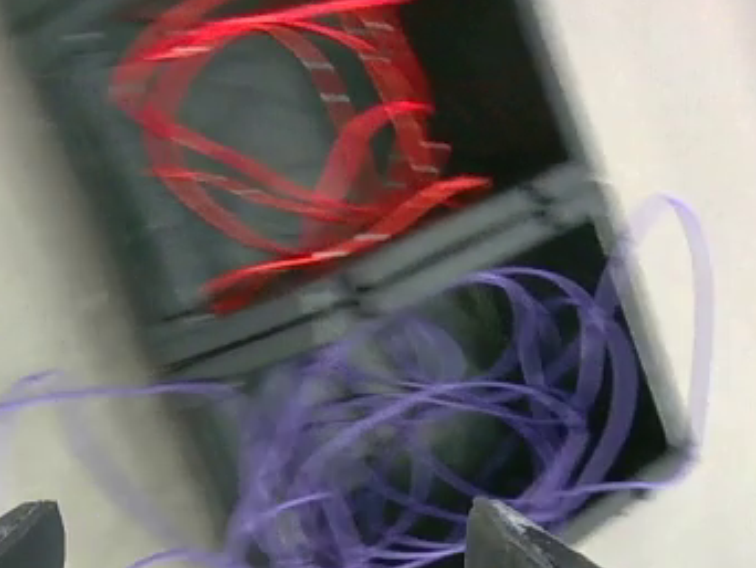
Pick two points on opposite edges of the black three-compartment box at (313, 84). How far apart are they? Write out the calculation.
Real size ≈ 17.9 cm
Opposite edges: (74, 169), (534, 6)
Apparent size = sqrt((534 - 74)^2 + (169 - 6)^2) = 488 px
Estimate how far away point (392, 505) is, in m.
0.34
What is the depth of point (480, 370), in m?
0.39
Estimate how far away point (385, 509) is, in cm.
34.1
